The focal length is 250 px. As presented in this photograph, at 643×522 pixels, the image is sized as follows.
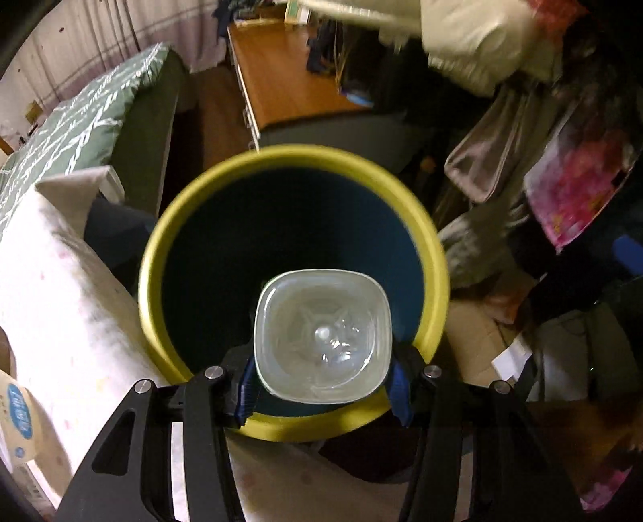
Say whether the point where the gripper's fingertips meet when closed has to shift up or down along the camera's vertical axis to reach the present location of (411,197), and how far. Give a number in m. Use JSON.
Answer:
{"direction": "up", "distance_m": 0.091}

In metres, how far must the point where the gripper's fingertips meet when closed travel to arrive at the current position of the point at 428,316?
0.081

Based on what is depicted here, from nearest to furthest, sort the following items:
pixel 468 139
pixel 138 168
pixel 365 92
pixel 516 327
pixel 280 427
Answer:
pixel 280 427 → pixel 468 139 → pixel 365 92 → pixel 516 327 → pixel 138 168

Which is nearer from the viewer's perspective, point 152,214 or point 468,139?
point 468,139

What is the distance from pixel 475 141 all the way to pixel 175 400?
34.1 cm

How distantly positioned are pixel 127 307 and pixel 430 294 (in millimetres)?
236

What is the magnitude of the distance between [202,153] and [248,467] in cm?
152.5

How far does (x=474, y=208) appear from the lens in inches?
12.60

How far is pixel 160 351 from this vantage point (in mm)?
136

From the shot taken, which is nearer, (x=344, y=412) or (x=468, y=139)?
(x=344, y=412)

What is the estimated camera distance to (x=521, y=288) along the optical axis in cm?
43.1

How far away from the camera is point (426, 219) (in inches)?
7.19

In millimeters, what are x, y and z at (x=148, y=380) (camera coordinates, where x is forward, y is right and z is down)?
(65, -60, 41)

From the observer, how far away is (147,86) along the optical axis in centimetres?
70.0

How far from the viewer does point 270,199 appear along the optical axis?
24.1 centimetres

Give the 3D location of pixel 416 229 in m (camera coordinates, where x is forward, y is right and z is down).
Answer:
(0.186, 0.078, -0.028)

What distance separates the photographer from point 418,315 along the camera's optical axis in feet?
0.556

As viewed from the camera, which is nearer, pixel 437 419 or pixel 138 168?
pixel 437 419

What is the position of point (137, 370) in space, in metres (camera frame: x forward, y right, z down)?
(0.099, -0.100, 0.058)

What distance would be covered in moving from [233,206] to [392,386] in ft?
0.685

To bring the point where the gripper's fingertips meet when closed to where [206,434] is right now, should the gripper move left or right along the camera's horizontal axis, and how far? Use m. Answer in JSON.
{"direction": "left", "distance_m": 0.029}

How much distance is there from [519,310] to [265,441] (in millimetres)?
701

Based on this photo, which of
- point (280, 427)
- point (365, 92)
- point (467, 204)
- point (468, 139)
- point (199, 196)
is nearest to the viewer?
point (280, 427)

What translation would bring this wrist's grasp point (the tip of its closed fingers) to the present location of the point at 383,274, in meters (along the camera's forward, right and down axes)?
(0.107, 0.064, -0.025)

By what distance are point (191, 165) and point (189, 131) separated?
1.340ft

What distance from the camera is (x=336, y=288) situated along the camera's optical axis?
0.297ft

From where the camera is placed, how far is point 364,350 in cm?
8.4
